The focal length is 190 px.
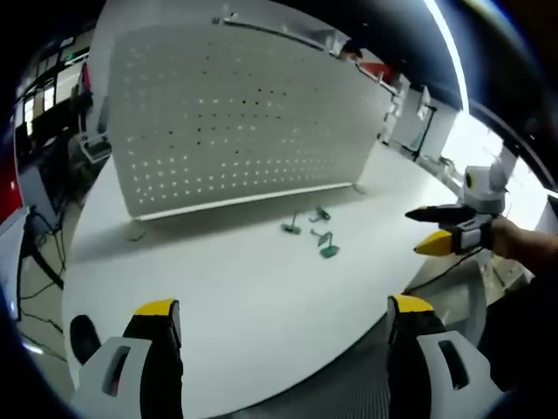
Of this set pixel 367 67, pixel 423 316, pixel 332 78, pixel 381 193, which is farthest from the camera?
pixel 367 67

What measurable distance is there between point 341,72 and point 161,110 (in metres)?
0.381

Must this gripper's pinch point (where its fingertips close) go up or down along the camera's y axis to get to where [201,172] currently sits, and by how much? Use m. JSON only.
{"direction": "up", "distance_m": 0.132}

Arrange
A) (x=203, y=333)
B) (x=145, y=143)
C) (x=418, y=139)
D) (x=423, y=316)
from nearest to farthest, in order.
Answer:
1. (x=423, y=316)
2. (x=203, y=333)
3. (x=145, y=143)
4. (x=418, y=139)

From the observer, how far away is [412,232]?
502mm

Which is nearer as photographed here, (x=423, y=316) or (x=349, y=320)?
(x=423, y=316)

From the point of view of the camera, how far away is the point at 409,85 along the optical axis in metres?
3.206

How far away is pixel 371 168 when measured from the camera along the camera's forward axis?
0.881 m

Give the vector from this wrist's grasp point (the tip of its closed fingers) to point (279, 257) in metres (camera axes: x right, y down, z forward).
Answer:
(-0.002, 0.030, 0.215)

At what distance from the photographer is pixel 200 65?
20.1 centimetres

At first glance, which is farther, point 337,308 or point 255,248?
point 255,248

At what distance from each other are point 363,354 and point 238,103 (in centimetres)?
47.2

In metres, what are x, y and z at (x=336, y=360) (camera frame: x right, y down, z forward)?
(0.082, 0.217, 0.203)

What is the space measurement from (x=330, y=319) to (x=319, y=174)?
390 millimetres

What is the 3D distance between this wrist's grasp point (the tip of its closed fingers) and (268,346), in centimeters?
15.9

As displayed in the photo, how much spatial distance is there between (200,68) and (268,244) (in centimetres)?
34.2

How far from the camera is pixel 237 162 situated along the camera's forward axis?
1.199 feet

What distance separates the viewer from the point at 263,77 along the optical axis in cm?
26.6

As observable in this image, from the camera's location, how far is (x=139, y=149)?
23.5 cm

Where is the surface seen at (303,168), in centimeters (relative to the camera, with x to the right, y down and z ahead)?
(5.8, -11.7, 47.5)

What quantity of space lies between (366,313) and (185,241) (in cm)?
36.0

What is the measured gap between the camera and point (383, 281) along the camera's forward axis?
33.3 centimetres

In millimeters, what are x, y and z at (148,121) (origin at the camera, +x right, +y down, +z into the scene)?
(-216, -149, 216)

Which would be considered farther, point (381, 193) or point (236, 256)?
point (381, 193)

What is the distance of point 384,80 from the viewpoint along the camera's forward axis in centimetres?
289.1

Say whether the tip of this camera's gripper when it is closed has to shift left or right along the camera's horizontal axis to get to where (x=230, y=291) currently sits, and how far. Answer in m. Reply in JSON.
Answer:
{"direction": "left", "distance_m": 0.077}

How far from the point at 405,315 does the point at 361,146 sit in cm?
57.1
